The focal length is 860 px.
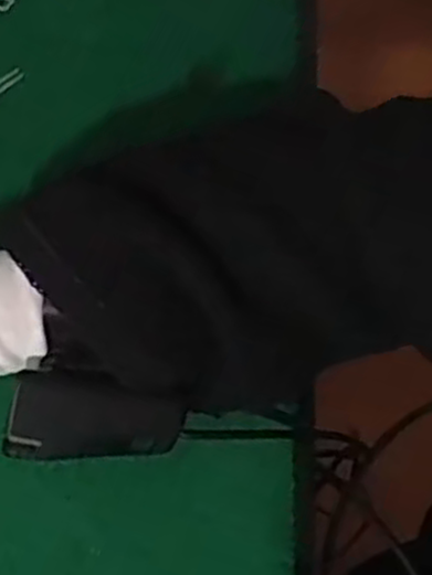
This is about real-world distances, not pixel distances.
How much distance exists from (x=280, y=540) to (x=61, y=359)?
4.70 inches

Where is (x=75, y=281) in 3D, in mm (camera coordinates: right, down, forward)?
(-55, -3, 340)

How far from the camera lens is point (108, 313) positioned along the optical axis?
1.120ft

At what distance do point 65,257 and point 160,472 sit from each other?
0.10 metres

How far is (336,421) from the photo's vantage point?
603 mm

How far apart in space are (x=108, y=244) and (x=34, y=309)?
0.04 m

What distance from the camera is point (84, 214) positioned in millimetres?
355

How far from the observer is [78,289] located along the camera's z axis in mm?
339

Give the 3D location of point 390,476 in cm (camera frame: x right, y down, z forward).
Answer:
(11.4, 12.2, 58.3)

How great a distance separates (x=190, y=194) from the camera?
37.1 centimetres

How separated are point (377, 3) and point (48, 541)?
1227 millimetres

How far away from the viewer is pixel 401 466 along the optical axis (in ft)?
1.91

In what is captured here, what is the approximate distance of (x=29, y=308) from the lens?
0.35 meters

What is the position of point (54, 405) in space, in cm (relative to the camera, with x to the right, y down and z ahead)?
(-6.5, 4.7, 35.4)

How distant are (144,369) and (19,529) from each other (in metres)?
0.10

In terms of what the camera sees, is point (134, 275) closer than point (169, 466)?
Yes

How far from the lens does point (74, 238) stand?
34.8 centimetres

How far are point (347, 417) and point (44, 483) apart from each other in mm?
268

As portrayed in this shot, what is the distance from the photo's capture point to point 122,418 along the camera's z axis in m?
0.36
